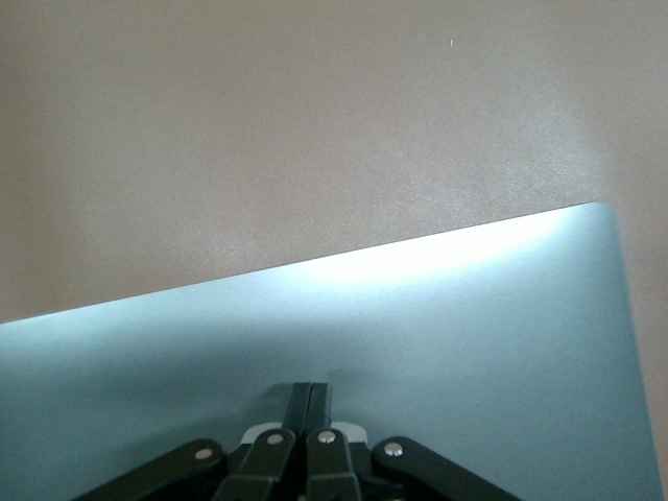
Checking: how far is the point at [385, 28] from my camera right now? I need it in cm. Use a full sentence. The camera is separated from the point at [385, 28] by 22.5 cm.
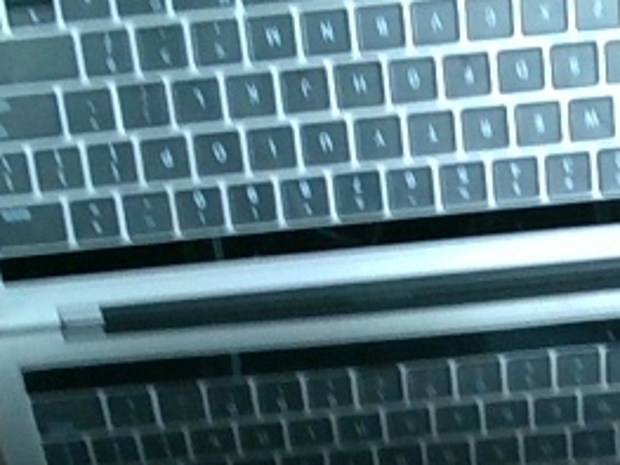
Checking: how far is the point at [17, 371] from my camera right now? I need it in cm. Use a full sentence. The camera is separated from the point at [17, 371] by 30.6 cm.
